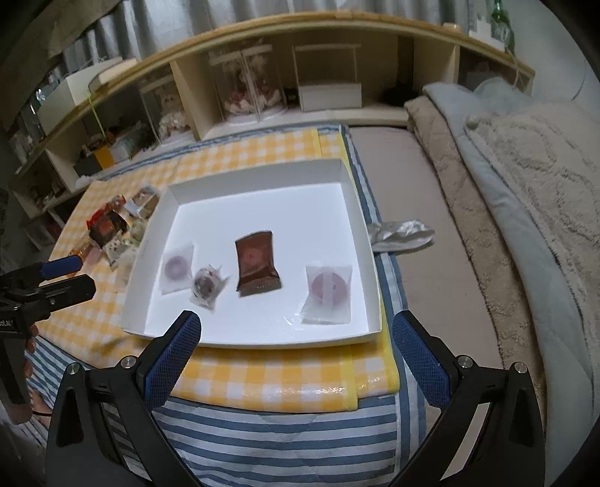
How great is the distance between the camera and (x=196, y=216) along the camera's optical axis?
1.216 ft

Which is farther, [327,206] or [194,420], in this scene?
[327,206]

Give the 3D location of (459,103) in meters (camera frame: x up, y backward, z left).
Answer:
(0.278, -0.303, -0.321)

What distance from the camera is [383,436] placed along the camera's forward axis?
0.16 metres

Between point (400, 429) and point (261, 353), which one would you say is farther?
point (261, 353)

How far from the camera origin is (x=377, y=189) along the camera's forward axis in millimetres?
380

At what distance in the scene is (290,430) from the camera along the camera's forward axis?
177mm

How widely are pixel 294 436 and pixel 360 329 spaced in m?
0.14

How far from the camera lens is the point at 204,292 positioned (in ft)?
0.87

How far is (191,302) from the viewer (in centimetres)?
27.9

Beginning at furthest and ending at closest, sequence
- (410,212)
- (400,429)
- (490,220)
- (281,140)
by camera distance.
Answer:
(281,140), (410,212), (490,220), (400,429)

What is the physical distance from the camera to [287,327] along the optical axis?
250 mm

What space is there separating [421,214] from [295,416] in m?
0.34

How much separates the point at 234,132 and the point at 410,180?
42.9 cm

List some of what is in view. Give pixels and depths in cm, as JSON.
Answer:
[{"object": "blue striped cloth", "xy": [262, 442], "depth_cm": 16.9}, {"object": "brown packet", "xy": [257, 263], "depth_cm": 28.9}, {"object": "crumpled silver wrapper", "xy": [401, 234], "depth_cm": 30.8}]

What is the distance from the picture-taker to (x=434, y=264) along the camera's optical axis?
0.947ft

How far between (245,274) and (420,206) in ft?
0.98

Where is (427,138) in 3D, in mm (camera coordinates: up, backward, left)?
(215, -377, -265)
